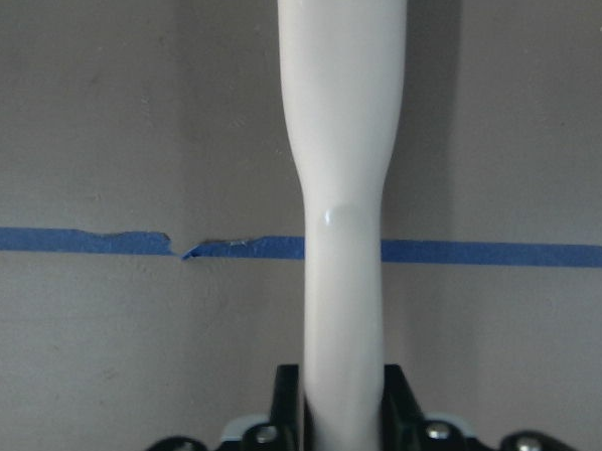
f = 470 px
Operator: distance between point (90, 49) and point (226, 442), in centimetres? Leave out the unit.
Robot: 15.7
Operator: How far is point (420, 357) away from point (285, 441), in centimetres? Leave out the unit.
Robot: 11.3
Operator: Estimate the distance between the camera and point (90, 49). I need it in centimetres. Leave out the unit.
Robot: 18.7
Operator: Length of the straight line joining point (368, 427) and point (269, 125), in centimetres? Leave out the unit.
Robot: 12.0
Operator: What's the z-distance of point (430, 3) from the camera, in centimetres? Leave out the unit.
Robot: 18.6
Operator: Where along the depth axis is point (226, 442), counting from the camera, in centimetres? Leave out the unit.
Robot: 11.9
